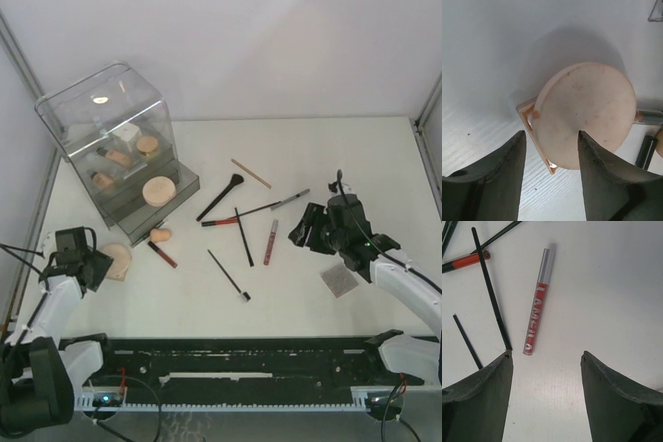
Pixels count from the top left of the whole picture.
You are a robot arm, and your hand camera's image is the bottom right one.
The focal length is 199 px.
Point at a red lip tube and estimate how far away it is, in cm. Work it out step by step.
Pixel: (538, 304)
Opposite edges: (528, 355), (550, 249)
Size in the image = sqrt((550 - 528)^2 + (355 - 249)^2) = 108 px
Actual size ≈ 13.3 cm
Depth = focal length * actual size / size in the image = 199 * 13.3 / 108 = 24.5 cm
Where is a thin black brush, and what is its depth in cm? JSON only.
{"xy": [490, 285], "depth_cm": 27.3}
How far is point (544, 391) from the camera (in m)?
0.27
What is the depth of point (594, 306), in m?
0.22
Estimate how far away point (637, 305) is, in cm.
20.0
